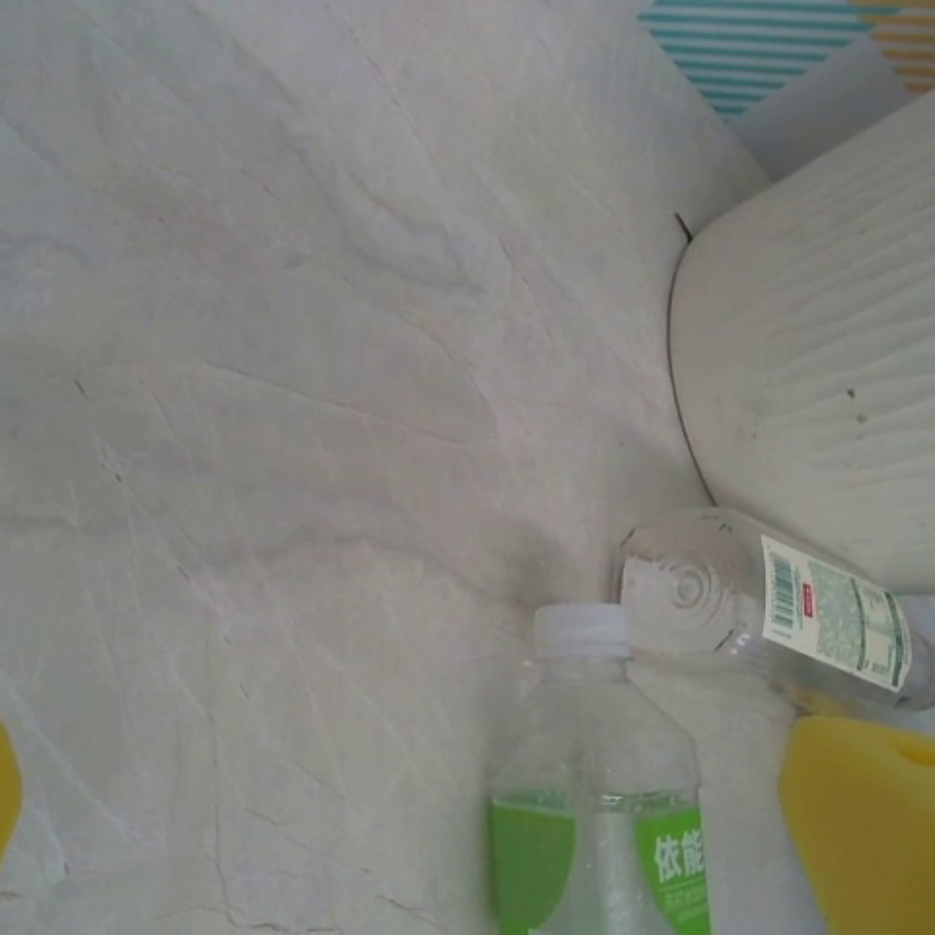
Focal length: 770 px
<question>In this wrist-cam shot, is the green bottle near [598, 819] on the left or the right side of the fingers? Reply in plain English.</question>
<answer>Should be right.</answer>
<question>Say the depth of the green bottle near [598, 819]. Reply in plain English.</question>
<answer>It's roughly 0.223 m from the lens.</answer>
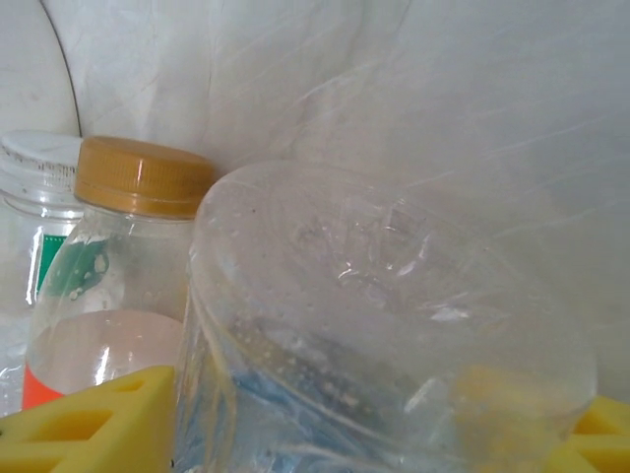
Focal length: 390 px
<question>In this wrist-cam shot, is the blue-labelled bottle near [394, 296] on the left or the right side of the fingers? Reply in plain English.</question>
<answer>Should be right.</answer>
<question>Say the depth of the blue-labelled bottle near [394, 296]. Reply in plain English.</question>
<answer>It's roughly 0.101 m from the lens.</answer>
